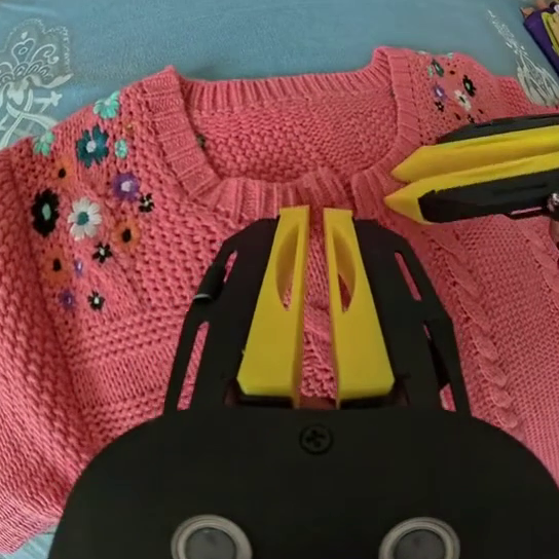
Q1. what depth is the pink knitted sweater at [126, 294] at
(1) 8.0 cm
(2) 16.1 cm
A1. 2

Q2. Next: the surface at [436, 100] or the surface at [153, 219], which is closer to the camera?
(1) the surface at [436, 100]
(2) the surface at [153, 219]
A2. 2

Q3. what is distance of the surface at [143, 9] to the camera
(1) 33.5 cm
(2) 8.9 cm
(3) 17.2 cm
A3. 3

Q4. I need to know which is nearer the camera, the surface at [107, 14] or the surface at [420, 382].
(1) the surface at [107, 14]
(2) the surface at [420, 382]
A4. 2

